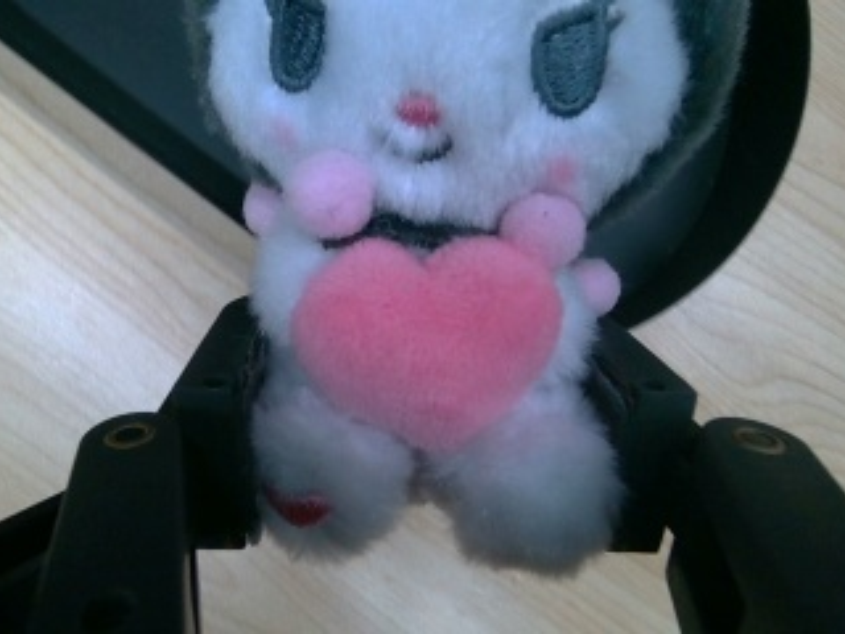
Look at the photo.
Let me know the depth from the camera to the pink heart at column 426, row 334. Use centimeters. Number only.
5.8
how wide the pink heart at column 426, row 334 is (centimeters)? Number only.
2.6
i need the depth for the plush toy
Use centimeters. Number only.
5.6
